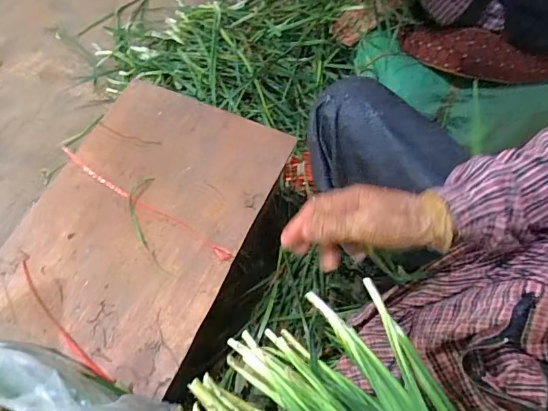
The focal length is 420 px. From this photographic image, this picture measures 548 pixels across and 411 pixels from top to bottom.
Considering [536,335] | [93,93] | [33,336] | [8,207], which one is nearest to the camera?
[536,335]

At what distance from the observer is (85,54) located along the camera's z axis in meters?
1.115

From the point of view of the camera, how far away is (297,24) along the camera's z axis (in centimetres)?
101.3

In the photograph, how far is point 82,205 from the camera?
2.082 ft

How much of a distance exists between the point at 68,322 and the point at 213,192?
277 mm

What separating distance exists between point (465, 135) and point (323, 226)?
647 mm

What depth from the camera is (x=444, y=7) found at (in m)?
0.832

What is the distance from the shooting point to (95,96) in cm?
107.5

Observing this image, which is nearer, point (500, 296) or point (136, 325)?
point (500, 296)

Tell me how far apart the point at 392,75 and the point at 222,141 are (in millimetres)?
423

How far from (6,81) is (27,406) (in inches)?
38.93

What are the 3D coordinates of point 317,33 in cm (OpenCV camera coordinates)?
(10.8, -43.1, 105.5)

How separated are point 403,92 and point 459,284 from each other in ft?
1.688

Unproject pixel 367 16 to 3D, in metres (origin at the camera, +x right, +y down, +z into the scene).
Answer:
(0.210, -0.427, 0.960)

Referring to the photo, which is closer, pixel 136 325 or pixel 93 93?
pixel 136 325

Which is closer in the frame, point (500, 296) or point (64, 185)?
point (500, 296)

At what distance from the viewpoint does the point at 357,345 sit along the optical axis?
0.400 m

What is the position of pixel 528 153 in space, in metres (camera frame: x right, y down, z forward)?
(0.236, -0.048, 0.406)

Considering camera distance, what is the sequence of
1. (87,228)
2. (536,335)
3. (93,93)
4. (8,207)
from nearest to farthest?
(536,335) → (87,228) → (8,207) → (93,93)

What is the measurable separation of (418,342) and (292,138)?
0.369m

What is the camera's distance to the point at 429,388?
37.4 cm

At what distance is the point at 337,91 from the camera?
547mm

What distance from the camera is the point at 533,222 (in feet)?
1.340
